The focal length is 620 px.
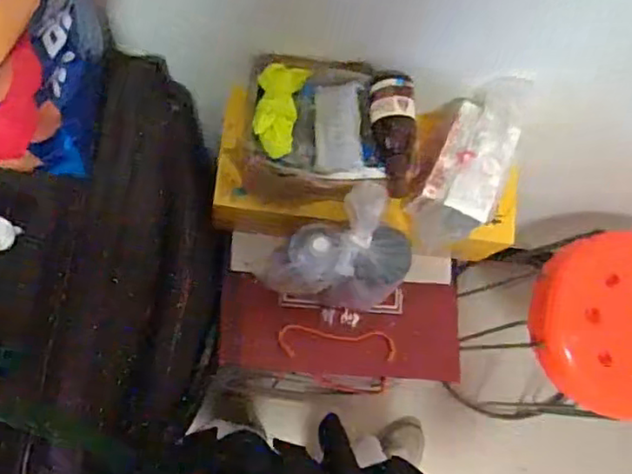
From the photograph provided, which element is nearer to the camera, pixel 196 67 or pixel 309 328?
pixel 196 67

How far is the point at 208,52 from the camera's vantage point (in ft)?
2.434

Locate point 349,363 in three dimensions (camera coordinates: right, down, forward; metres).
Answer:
(0.045, 0.172, 0.839)

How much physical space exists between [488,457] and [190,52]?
116.7cm

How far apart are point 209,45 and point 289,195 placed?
0.663ft

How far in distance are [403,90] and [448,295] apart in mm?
321

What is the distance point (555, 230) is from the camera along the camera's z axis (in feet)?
4.068

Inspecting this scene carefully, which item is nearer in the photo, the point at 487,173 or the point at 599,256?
the point at 487,173

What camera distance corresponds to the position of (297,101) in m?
0.676

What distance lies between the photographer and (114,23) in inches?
25.63

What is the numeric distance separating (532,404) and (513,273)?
29.5 centimetres

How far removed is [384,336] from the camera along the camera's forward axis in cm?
84.8

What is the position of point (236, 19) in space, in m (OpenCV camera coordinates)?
(-0.095, -0.254, 0.743)

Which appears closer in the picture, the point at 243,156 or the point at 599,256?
the point at 243,156

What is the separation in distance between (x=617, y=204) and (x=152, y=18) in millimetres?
938

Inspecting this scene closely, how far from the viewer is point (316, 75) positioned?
2.232ft

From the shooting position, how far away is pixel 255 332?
31.90 inches

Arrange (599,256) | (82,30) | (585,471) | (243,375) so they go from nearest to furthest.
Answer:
1. (82,30)
2. (243,375)
3. (599,256)
4. (585,471)

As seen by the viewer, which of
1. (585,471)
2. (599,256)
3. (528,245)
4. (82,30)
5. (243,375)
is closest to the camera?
(82,30)

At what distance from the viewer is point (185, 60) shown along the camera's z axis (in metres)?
0.726

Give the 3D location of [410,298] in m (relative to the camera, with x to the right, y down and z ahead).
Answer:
(0.127, 0.085, 0.851)

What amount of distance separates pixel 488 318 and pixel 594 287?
369mm

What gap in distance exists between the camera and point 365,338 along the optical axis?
84.6 cm
